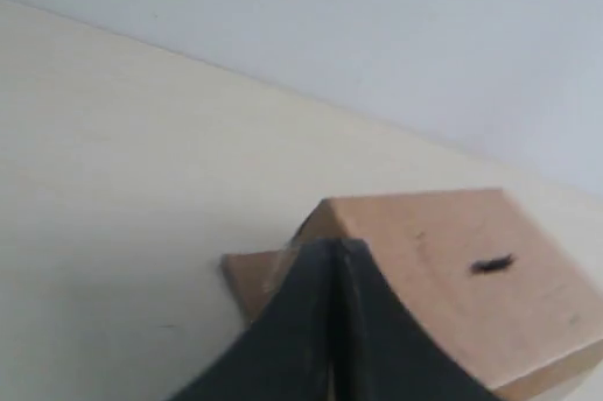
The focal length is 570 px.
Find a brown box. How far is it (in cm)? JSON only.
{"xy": [530, 324], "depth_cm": 31.8}
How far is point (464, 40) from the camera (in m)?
0.701
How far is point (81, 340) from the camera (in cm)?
31.2
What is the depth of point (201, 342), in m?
0.345
